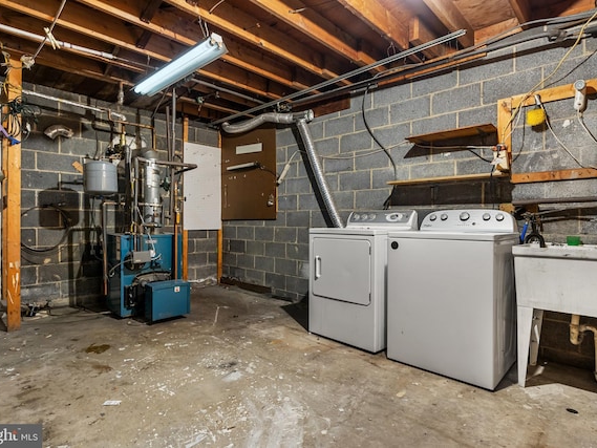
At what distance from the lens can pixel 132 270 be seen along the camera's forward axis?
324 centimetres

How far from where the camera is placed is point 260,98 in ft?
13.6

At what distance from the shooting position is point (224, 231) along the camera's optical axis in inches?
194

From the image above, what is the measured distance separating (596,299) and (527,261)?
35cm

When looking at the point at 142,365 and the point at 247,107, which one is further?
the point at 247,107

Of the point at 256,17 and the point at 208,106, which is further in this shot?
the point at 208,106

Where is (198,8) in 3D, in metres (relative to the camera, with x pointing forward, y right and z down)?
(2.34, -0.69, -1.49)

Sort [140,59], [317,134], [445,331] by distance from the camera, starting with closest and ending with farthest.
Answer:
[445,331], [140,59], [317,134]

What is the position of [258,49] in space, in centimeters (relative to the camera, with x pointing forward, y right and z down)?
(319, -38, -165)

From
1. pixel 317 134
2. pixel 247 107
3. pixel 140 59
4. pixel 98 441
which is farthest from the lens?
pixel 247 107

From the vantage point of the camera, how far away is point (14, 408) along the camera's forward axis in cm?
174

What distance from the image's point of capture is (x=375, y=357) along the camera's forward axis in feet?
7.86

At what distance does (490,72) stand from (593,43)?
0.60 meters

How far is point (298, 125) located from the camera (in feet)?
12.3

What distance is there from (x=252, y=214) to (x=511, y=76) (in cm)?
315

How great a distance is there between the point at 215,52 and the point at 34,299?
3058 mm

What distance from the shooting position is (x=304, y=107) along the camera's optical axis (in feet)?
13.0

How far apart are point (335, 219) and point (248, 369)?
172 cm

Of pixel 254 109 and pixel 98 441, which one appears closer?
pixel 98 441

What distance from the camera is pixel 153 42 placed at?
2896 millimetres

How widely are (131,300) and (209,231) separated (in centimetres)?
178

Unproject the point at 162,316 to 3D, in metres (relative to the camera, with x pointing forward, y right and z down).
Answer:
(3.08, -1.24, 0.84)

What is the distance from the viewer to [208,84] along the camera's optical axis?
3.41 meters
